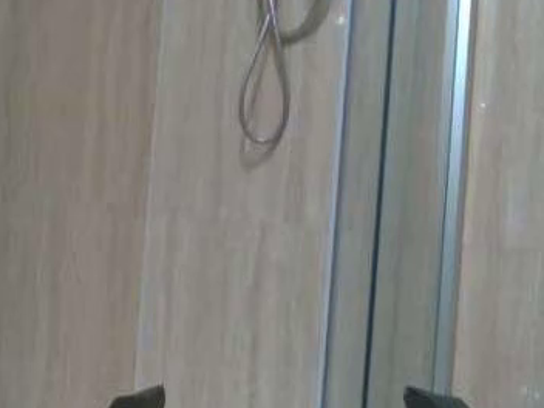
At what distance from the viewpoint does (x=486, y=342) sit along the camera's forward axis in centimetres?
90.5

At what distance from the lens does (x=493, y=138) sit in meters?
0.939

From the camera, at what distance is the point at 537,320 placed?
0.872 meters

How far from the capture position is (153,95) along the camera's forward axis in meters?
1.321

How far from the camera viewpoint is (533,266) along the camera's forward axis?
0.885m

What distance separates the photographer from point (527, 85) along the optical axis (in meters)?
0.922

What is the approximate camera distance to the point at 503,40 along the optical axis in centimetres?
95.0

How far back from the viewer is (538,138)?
0.904 metres
